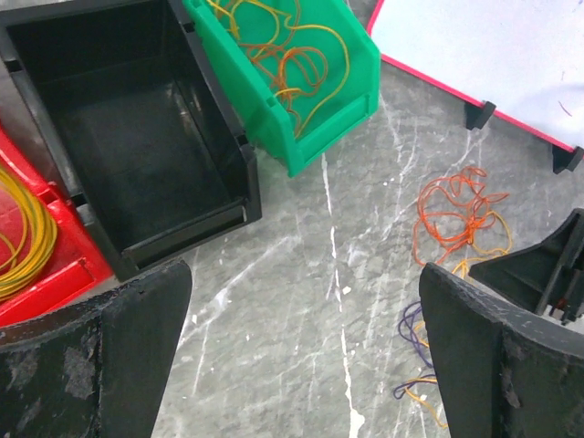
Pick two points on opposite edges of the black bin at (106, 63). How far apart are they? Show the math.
True size ≈ 11.7 cm
Edges: (50, 150), (213, 73)
Apparent size = sqrt((213 - 50)^2 + (150 - 73)^2) = 180 px
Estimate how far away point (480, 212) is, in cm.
47.4
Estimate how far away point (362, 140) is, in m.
0.42
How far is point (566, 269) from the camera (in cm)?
32.3
